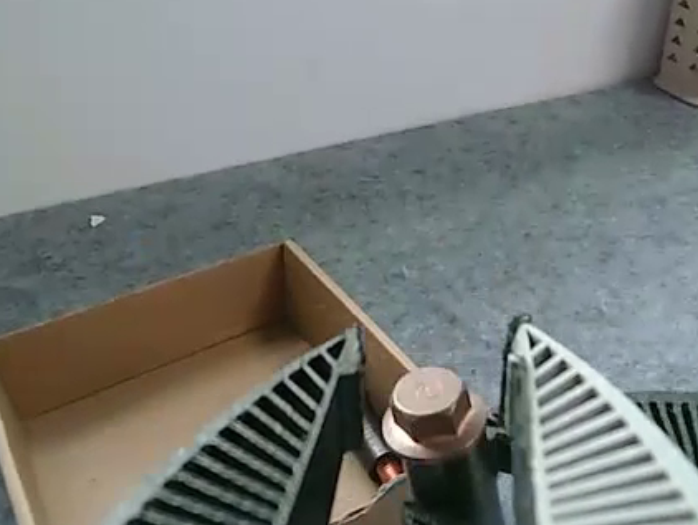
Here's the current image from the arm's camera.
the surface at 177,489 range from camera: 9.5 centimeters
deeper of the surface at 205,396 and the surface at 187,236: the surface at 187,236
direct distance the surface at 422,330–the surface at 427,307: 1.9 centimeters
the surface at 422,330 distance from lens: 40.3 centimeters
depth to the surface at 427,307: 41.8 centimeters
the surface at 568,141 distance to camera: 57.2 centimeters
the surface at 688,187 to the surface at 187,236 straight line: 34.7 centimeters
